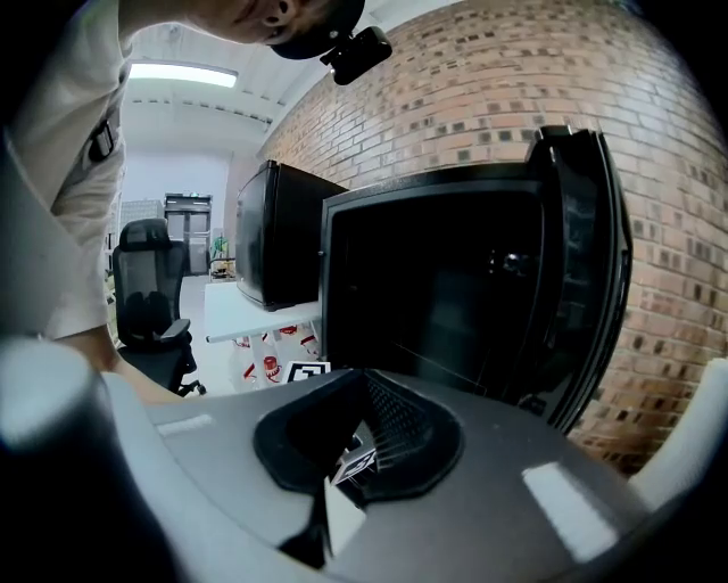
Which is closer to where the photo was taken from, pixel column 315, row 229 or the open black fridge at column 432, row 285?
I'd say the open black fridge at column 432, row 285.
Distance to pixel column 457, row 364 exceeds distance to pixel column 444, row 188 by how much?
Estimated 273 millimeters.
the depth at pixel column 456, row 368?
Around 439 millimeters.
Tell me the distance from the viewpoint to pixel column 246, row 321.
Pixel column 246, row 321 sits about 406 millimeters away.
